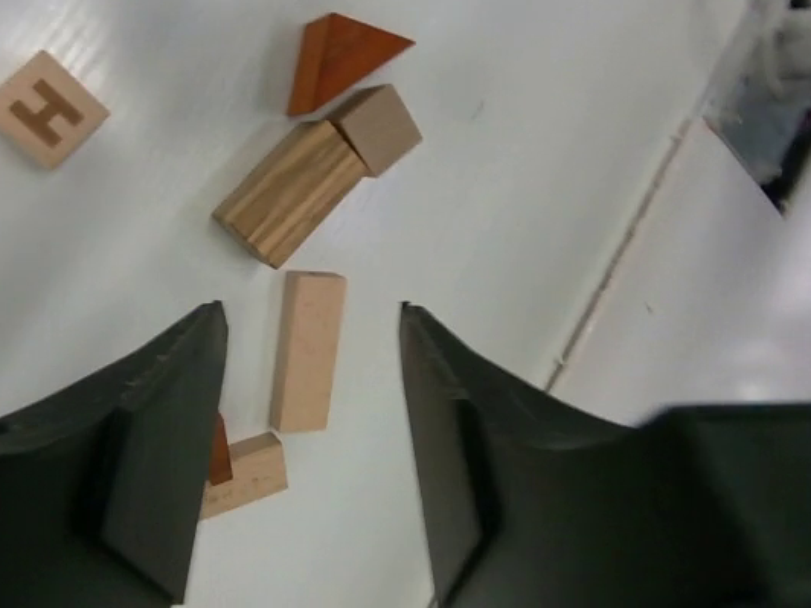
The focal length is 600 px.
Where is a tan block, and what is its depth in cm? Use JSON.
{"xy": [41, 108], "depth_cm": 20.2}
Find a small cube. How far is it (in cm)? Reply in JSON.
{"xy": [372, 121], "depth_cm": 25.5}
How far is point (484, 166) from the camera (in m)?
0.32
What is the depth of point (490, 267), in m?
0.33
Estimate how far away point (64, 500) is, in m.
0.06
